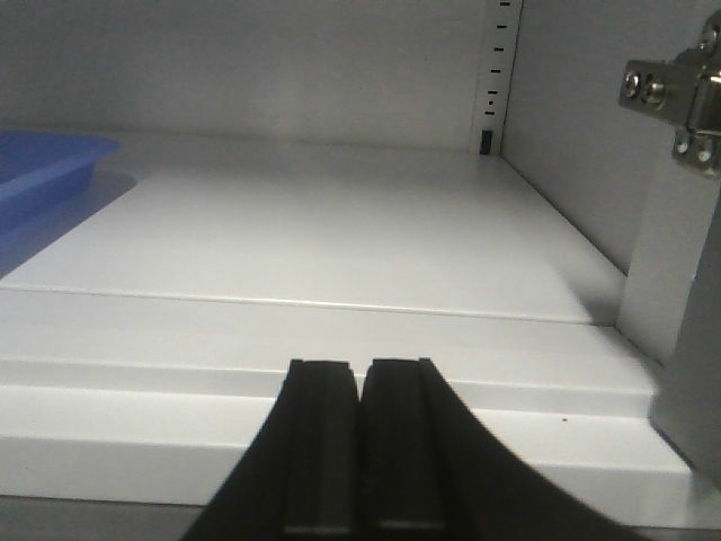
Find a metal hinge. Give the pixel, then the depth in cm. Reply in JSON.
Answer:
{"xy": [676, 96], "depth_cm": 17.7}

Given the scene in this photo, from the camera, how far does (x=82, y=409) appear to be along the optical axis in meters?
0.172

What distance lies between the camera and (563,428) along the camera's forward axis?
0.182 m

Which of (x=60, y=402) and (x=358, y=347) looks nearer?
(x=60, y=402)

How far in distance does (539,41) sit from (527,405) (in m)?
0.351

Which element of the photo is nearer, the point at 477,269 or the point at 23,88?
the point at 477,269

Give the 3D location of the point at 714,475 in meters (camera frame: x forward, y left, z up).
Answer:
(0.163, -0.104, -0.066)

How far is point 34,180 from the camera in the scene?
28.6 cm

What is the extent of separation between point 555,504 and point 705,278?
13.2 centimetres

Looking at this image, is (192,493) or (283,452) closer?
(283,452)

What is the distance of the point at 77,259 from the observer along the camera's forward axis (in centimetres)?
26.3

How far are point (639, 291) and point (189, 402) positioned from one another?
0.563ft

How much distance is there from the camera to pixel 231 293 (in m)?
0.240

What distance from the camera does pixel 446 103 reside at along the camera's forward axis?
553mm

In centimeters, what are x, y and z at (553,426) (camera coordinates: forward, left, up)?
(18.3, -6.3, -5.8)

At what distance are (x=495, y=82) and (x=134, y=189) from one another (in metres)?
0.345

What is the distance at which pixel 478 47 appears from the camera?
532mm

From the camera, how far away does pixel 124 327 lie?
20.9 centimetres
